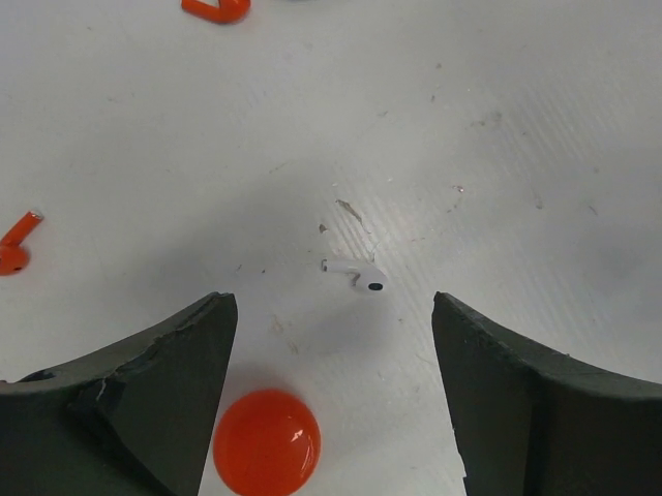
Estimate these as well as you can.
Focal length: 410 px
What's the range from the camera to the point at (399, 443) (cm)? No need to be exact. Don't use digits.
=> twenty centimetres
What's the distance to the point at (421, 236) from the camera position (cm)? No need to be exact. Don't use digits.
=> twenty centimetres
How much distance lies between the point at (623, 334) and the point at (399, 443), point to point (cm)? No need to be exact. Don't use digits.
=> thirteen centimetres
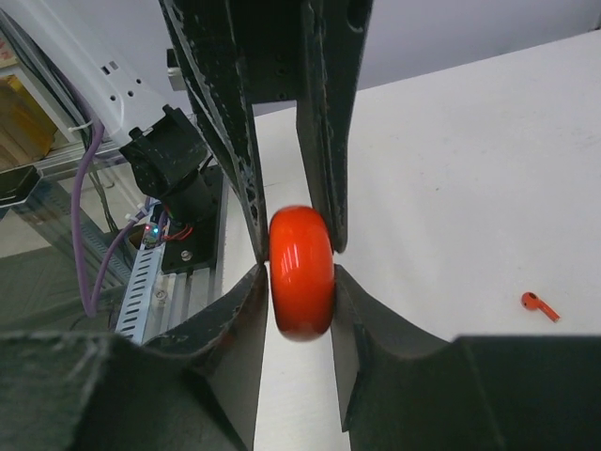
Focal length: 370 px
What's the range from the camera to the point at (308, 414) (cm)? No need to be exact. Don't use digits.
=> thirty centimetres
What's the distance to the point at (350, 349) from the camera position (cm)? No need to be exact. Don't use digits.
=> nine centimetres
How much distance lies between the point at (466, 103) and the point at (553, 82), point to point (cm)? No need to be exact. Don't use digits.
=> thirteen centimetres
